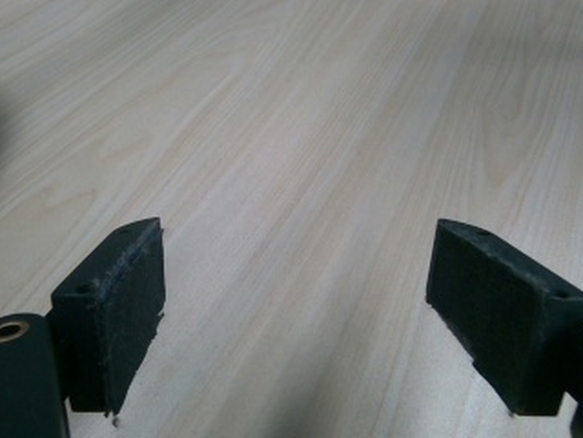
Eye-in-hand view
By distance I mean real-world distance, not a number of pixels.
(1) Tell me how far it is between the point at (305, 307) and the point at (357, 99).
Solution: Approx. 5 inches
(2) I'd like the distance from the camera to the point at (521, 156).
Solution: Approx. 8 inches
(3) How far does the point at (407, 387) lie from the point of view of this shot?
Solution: Approx. 6 inches
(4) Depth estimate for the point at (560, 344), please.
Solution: Approx. 3 inches
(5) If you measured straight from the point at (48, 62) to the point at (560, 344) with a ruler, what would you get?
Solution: Approx. 12 inches
